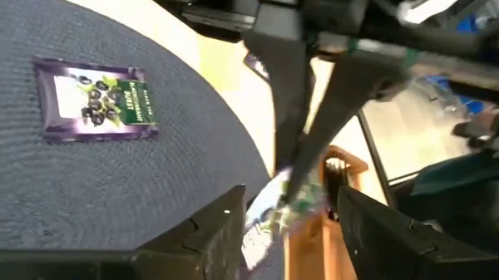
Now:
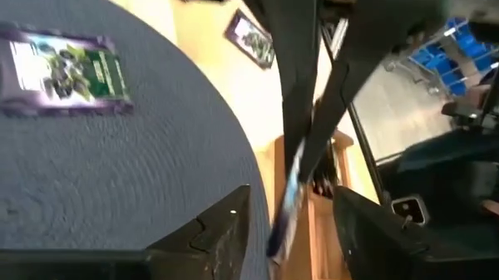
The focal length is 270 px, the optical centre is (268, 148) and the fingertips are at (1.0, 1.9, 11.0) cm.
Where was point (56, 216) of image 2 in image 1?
[85, 237]
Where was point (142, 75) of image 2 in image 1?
[167, 102]
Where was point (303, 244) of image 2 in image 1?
[318, 272]
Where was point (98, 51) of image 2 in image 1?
[129, 81]
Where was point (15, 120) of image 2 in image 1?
[54, 147]
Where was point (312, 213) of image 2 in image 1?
[327, 240]
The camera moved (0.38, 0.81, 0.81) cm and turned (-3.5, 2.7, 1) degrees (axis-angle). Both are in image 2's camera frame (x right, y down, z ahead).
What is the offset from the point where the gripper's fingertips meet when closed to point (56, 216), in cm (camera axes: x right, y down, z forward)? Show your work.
Match in image 1: (85, 237)
Lens distortion: small
Without the rotation = (85, 237) rotated by (3.5, -2.7, -1) degrees = (71, 225)
Shift in x = 71 - 56 = 15 px
Pixels from centre = 71 - 268 = -197 px
Depth = (focal length * move right - pixels from centre * move ahead) / shift = (270 * 0.38 - (-197) * 0.81) / 15 = (102.6 - (-159.57)) / 15 = 262.17 / 15 = 17.5 cm
Right of the camera: about -14.0 cm
Down from the camera: about 4.5 cm
From the fingertips = (right, down, depth) - fingertips = (-14.0, 4.5, 17.5) - (1.0, 1.9, 11.0) = (-15.0, 2.6, 6.5) cm
Between the fingers? no
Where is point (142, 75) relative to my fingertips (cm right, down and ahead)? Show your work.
Match in image 1: (167, 102)
Lens distortion: small
Without the rotation = (167, 102) rotated by (3.5, -2.7, -1) degrees = (150, 86)
Shift in y = 86 - 75 = 11 px
Pixels from centre = 86 - 148 = -62 px
Depth = (focal length * move down - pixels from centre * move ahead) / shift = (270 * 0.81 - (-62) * 0.81) / 11 = (218.7 - (-50.22)) / 11 = 268.92 / 11 = 24.4 cm
Right of the camera = (x - centre x) * depth / focal length = (142 - 268) * 24.4 / 270 = -11.4 cm
Down from the camera = (y - centre y) * depth / focal length = (75 - 148) * 24.4 / 270 = -6.6 cm
From the fingertips = (right, down, depth) - fingertips = (-11.4, -6.6, 24.4) - (1.0, 1.9, 11.0) = (-12.4, -8.5, 13.4) cm
Between the fingers? no
